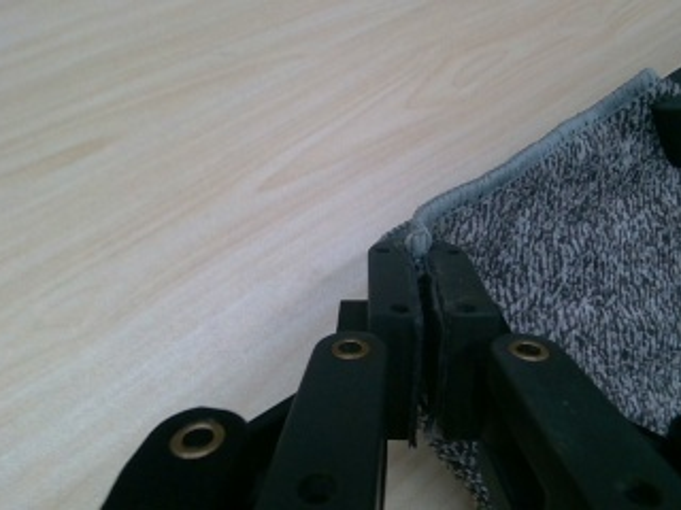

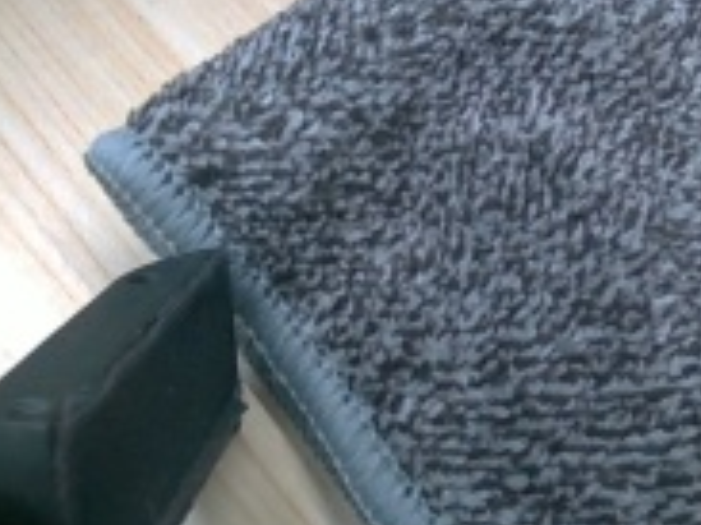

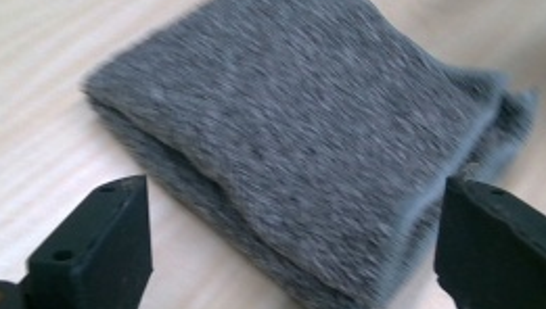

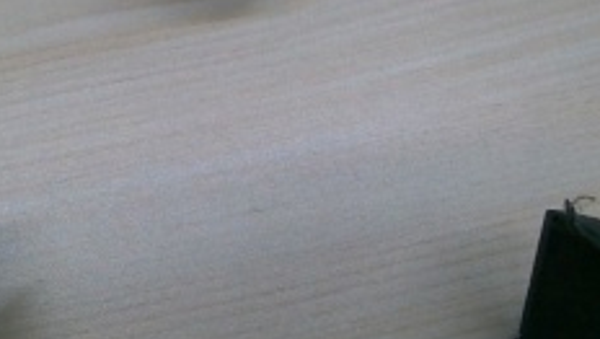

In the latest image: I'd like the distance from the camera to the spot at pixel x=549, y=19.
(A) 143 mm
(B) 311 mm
A

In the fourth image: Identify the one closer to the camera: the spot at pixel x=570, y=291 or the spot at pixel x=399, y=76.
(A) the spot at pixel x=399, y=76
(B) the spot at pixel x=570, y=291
B

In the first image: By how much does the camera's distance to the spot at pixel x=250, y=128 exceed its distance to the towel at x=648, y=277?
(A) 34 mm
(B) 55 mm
B

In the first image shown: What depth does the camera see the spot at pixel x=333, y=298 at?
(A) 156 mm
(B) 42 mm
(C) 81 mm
A

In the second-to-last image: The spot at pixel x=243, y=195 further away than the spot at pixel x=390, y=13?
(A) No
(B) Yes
A

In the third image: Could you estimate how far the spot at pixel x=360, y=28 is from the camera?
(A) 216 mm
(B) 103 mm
A

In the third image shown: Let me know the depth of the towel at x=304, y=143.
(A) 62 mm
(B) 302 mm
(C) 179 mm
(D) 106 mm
C

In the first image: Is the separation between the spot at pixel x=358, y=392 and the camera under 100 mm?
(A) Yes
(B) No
A

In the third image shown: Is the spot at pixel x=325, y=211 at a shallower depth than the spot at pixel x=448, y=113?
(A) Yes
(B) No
A

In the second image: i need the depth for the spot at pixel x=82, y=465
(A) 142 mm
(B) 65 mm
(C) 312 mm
B

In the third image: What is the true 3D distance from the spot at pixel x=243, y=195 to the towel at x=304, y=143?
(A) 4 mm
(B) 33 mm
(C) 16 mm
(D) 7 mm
B

